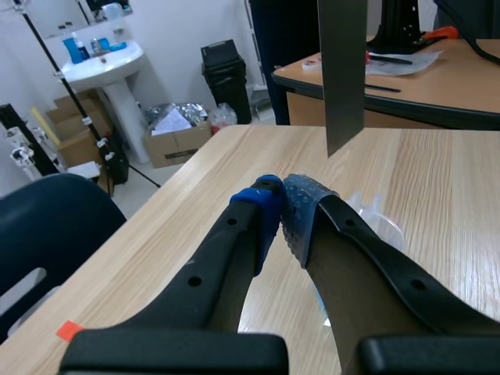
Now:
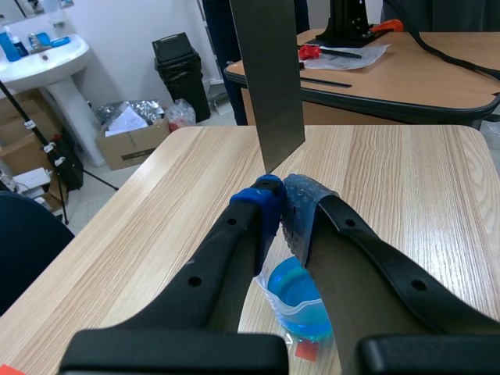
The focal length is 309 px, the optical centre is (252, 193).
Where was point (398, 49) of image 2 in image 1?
[452, 56]
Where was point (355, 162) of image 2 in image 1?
[402, 163]
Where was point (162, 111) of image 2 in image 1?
[205, 114]
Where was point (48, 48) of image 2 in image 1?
[107, 52]
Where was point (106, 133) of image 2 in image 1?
[152, 133]
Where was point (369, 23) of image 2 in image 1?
[422, 30]
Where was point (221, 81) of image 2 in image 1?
[264, 87]
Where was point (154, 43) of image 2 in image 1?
[202, 49]
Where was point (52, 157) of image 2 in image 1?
[103, 152]
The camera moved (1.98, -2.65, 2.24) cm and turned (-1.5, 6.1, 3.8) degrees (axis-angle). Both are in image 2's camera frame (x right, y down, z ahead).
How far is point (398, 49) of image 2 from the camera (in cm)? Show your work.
Same point in image 1: (452, 56)
Lens distortion: small
With the camera's turn undone = (452, 56) rotated by (1.5, -6.1, -3.8) degrees = (401, 43)
Parallax in y = 43 - 49 = -6 px, too small to triangulate
Depth ≈ 77.8 cm
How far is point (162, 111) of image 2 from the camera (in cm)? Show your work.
Same point in image 1: (205, 114)
Lens distortion: small
With the camera's turn undone = (205, 114) rotated by (1.5, -6.1, -3.8) degrees = (165, 108)
Parallax in x = 165 - 162 = 3 px, too small to triangulate
Depth ≈ 212.3 cm
